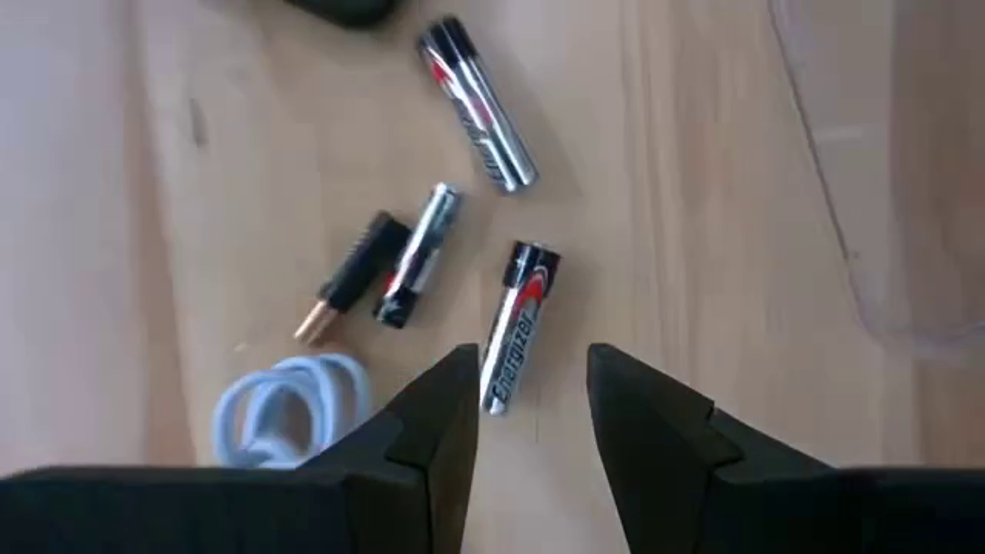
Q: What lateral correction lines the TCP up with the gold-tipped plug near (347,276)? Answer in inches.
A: 2 in left
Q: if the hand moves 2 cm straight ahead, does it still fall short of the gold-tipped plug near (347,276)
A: yes
